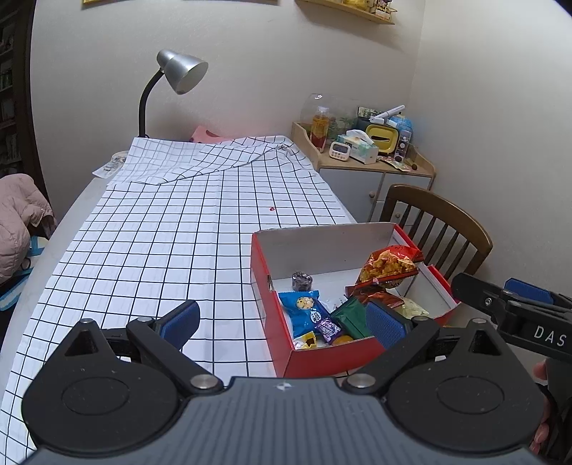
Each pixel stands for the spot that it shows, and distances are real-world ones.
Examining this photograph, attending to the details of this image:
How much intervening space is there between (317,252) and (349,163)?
62.3cm

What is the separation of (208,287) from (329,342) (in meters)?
0.23

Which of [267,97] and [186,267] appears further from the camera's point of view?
[267,97]

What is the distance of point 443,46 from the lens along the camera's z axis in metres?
0.84

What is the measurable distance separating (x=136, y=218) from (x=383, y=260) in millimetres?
557

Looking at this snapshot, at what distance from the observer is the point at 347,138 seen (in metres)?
1.02

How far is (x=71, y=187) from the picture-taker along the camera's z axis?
1.00 metres

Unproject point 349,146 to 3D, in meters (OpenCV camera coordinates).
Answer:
(0.252, -0.351, 0.966)

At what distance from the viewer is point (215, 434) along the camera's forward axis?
0.04m

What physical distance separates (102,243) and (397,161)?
1185 mm

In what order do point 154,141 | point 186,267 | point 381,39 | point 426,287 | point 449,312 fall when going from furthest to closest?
1. point 381,39
2. point 154,141
3. point 186,267
4. point 426,287
5. point 449,312

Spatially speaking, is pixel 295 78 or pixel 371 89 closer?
pixel 295 78

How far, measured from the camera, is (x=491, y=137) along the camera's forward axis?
2.456 ft

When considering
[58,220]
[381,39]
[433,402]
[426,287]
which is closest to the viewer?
[433,402]

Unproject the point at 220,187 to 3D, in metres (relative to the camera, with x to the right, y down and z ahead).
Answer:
(-0.182, -0.146, 0.752)

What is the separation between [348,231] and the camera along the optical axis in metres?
0.47

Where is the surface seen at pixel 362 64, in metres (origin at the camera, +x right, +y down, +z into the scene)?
(0.371, -0.813, 1.024)

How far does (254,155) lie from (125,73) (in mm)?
676

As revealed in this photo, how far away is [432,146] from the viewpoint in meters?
1.07

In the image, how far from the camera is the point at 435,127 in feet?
3.37

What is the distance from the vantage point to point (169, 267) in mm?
475

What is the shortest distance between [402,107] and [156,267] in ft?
4.19

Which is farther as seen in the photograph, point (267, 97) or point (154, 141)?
point (267, 97)
